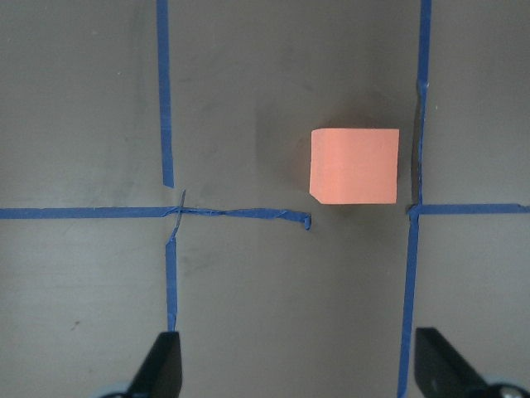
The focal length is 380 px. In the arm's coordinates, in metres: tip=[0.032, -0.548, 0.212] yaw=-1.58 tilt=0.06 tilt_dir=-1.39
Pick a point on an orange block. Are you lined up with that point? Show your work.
Orange block: at (354, 161)
Going straight down, the gripper lands at: (267, 239)
Error right in the image ≈ 0.066 m
Error up in the image ≈ 0.074 m
Image right, in the arm's axes = (cos(yaw), sin(yaw)) = (cos(-1.58), sin(-1.58)) = (-0.009, -1.000)
Image up, in the arm's axes = (-sin(yaw), cos(yaw)) = (1.000, -0.009)
Move = error right × image right + error up × image up = 0.066 × (-0.009, -1.000) + 0.074 × (1.000, -0.009) = (0.073, -0.067) m
Target = tip + move = (0.032, -0.548) + (0.073, -0.067) = (0.105, -0.615) m
Distance to move = √(0.073² + (-0.067)²) = 0.099 m
Lined up (within 0.02 m)? 0.099 ≥ 0.02, so no
